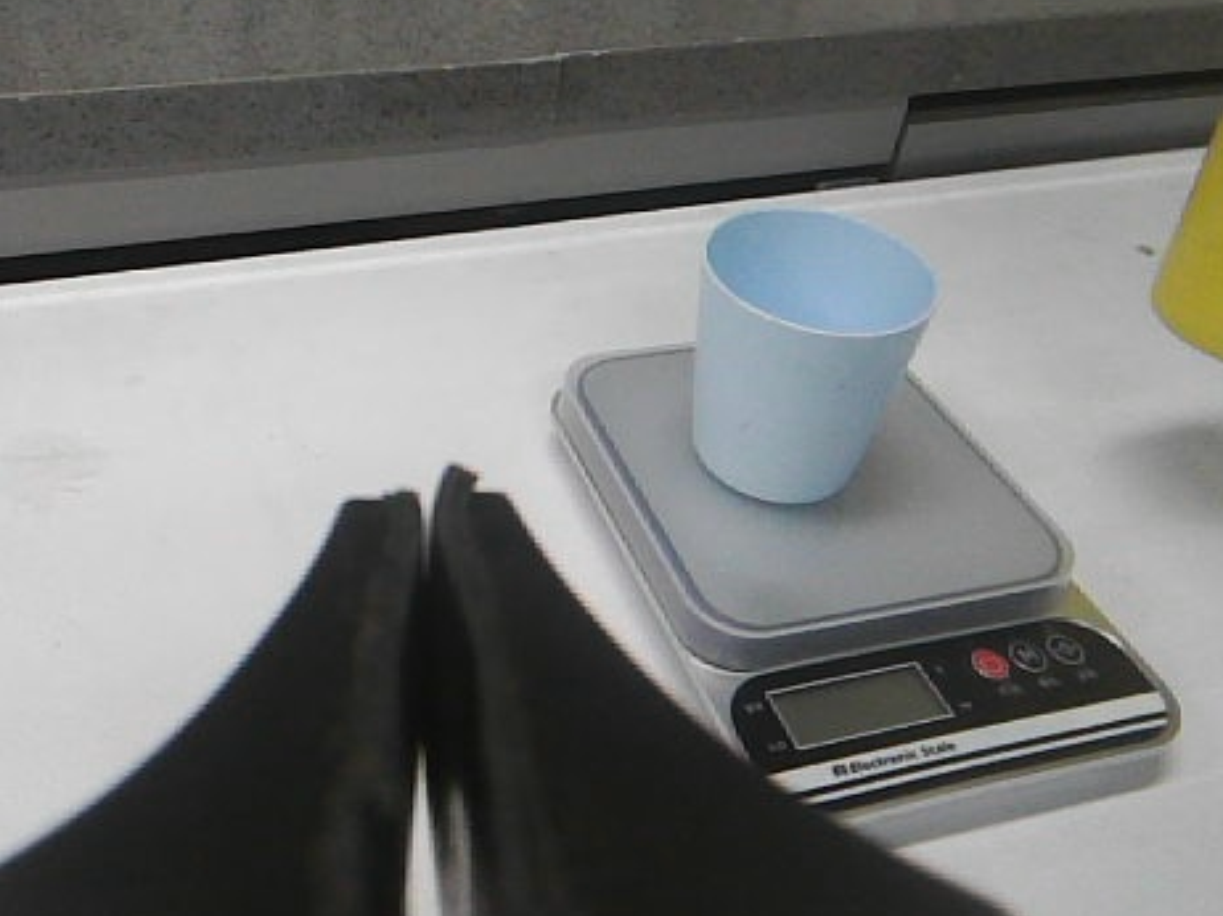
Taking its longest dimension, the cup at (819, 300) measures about 10.0 cm.
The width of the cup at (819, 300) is 6.6 cm.
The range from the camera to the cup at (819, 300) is 45.6 cm.
